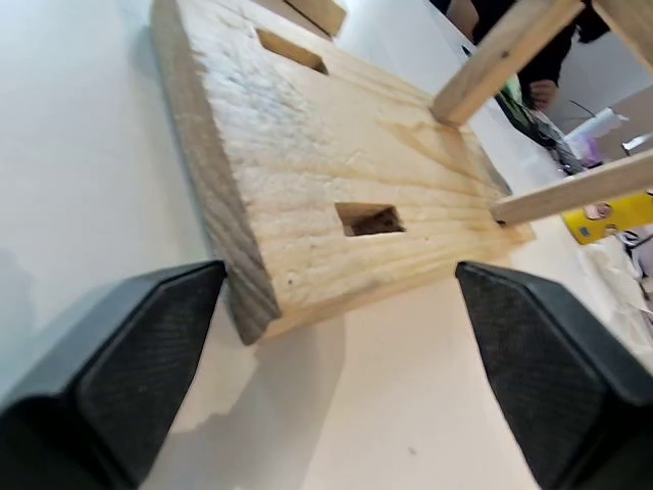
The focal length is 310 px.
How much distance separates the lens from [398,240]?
127mm

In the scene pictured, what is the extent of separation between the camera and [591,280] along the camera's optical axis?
1.361 ft

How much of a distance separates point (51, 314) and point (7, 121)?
0.056 metres

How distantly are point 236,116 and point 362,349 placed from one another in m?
0.096

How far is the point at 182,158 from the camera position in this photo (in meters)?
0.114

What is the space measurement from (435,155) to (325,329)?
13.4 centimetres

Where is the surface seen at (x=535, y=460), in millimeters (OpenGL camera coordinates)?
(42, -41, -63)

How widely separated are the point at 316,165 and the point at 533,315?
0.275 feet

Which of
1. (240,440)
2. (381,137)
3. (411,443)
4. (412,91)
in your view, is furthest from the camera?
(412,91)

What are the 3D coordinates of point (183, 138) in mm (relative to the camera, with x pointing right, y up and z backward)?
(-54, 45, -114)

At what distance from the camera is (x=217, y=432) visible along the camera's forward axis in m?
0.082

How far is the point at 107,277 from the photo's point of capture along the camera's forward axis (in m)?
0.082

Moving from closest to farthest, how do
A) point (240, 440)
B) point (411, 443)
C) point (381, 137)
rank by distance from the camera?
point (240, 440) → point (411, 443) → point (381, 137)

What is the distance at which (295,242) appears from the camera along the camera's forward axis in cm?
9.4

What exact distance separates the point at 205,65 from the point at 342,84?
7.4cm

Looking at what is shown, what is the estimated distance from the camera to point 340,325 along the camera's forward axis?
124 millimetres

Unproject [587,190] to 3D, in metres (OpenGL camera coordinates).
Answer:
(0.146, 0.040, -0.176)

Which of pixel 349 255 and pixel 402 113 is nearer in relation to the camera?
pixel 349 255

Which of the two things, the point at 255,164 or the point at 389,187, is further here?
the point at 389,187

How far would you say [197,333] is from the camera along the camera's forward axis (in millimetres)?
78

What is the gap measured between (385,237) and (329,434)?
2.85 inches

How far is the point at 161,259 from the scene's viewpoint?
9.3 centimetres
